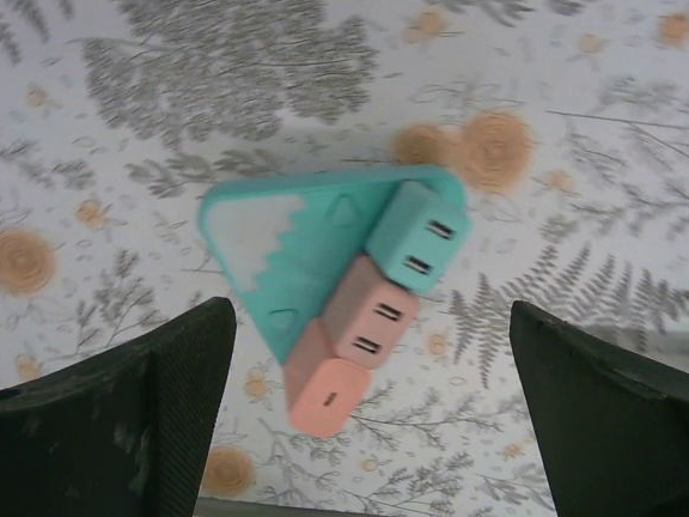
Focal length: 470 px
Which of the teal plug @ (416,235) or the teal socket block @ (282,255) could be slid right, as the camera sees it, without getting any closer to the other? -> The teal plug
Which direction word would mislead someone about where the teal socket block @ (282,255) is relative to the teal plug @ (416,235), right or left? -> Right
